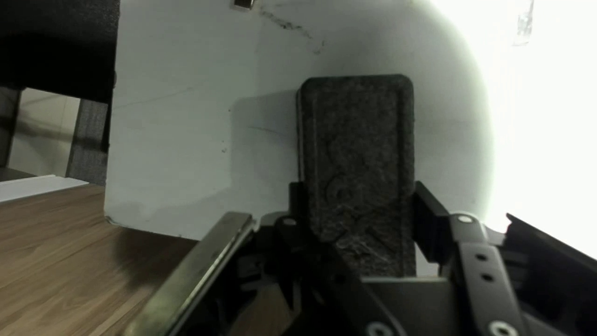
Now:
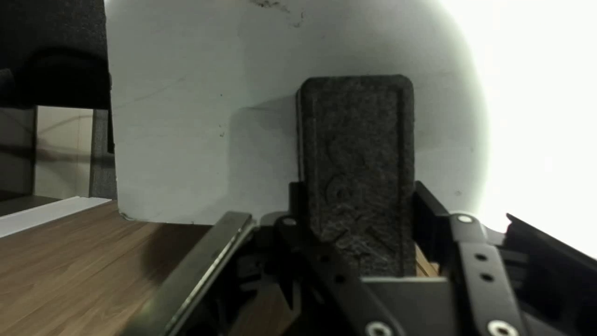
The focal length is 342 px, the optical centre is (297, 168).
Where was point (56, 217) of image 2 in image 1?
[28, 194]
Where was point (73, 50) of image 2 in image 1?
[77, 37]
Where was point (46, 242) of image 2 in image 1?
[14, 220]
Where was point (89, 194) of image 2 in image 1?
[66, 174]
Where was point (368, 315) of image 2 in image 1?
on the gripper
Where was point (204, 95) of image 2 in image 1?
[211, 107]
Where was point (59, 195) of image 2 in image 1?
[34, 171]
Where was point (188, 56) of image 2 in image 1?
[199, 66]
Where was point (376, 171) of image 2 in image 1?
moved
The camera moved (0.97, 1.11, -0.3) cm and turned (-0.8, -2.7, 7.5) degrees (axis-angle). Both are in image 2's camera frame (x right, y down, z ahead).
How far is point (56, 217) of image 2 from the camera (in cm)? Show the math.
In image 1: (28, 194)
Lens distortion: small
Corrected for the turn = (28, 194) rotated by (0.8, 2.7, -7.5) degrees = (59, 221)
Parallax in y = 221 − 217 = 4 px, too small to triangulate
Depth ≈ 100.6 cm
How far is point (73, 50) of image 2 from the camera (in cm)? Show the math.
In image 1: (77, 37)
Lens distortion: small
Corrected for the turn = (77, 37) rotated by (0.8, 2.7, -7.5) degrees = (83, 64)
Parallax in y = 64 − 50 = 14 px
Pixels from centre = 64 − 168 = -104 px
Depth = (focal length × move down − pixels from centre × move ahead) / parallax = (342 × 1.11 − (-104) × (-0.3)) / 14 = (379.62 − 31.2) / 14 = 348.42 / 14 = 24.9 cm
